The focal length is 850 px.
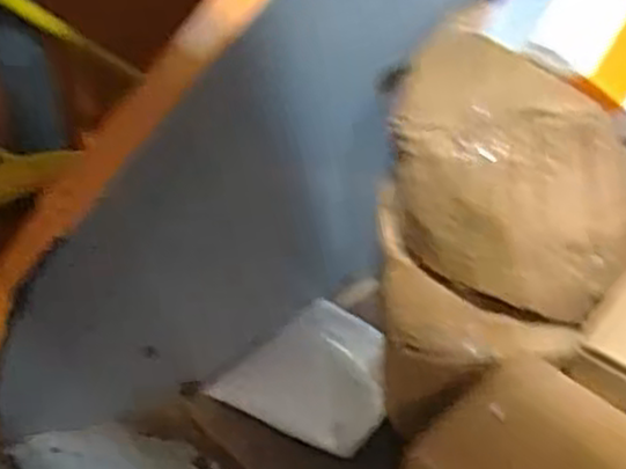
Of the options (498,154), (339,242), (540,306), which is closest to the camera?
(498,154)

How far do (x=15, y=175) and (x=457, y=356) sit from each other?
0.335m

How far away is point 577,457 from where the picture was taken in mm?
553

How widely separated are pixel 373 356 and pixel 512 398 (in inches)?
6.69

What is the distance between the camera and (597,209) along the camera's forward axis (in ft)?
1.934

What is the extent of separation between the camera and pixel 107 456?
613 mm

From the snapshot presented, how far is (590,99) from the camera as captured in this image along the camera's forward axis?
57.2 centimetres

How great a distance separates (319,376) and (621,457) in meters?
0.255

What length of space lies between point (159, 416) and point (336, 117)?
0.906ft

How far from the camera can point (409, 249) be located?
71.3 centimetres

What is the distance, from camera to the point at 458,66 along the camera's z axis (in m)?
0.624

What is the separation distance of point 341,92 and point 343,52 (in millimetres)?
38

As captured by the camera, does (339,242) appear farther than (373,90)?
Yes

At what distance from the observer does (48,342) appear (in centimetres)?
60.3

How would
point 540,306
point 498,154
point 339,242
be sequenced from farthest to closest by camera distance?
point 339,242 → point 540,306 → point 498,154

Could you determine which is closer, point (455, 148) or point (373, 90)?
point (455, 148)

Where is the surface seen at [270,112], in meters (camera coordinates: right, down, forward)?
(-0.032, -0.089, 0.642)

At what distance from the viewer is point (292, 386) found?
70.6cm

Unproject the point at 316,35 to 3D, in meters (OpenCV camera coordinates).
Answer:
(0.002, -0.135, 0.602)

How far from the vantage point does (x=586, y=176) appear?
0.589 metres

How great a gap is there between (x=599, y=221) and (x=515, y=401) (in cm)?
13.5

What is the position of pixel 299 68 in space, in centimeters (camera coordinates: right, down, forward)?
(-1.1, -11.6, 61.8)

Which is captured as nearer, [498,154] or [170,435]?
[498,154]
